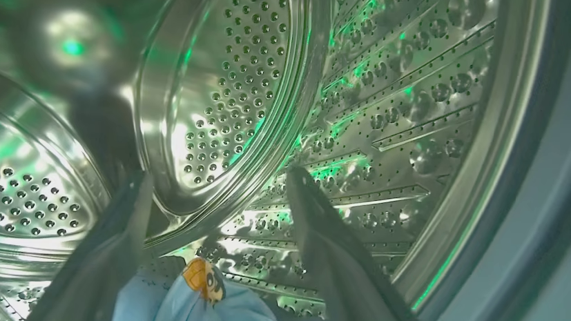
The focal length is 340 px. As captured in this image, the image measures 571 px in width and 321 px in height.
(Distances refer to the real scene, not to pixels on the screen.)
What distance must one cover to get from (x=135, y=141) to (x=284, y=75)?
0.620 feet

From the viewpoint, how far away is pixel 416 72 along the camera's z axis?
290mm

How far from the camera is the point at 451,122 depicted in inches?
10.61

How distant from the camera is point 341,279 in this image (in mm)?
73

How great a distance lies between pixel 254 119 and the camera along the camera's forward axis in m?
0.416

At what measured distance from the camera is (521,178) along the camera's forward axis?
0.464ft

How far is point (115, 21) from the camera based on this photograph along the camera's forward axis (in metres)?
0.268

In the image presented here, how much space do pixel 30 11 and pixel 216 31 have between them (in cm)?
17.5

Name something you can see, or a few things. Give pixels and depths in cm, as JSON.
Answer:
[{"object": "washing machine", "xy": [235, 83], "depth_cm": 38.2}]

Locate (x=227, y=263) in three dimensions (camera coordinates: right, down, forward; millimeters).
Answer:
(-67, 117, 397)

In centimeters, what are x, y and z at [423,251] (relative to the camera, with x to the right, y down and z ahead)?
(6.7, 4.4, 18.6)

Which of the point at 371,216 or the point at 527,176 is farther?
the point at 371,216

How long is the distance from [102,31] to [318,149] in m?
0.255

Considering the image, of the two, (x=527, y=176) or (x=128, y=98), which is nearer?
(x=527, y=176)

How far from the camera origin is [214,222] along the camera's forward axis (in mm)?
442

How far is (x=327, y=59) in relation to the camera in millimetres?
381

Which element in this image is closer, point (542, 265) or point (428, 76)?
point (542, 265)

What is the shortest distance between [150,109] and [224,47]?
0.105 m
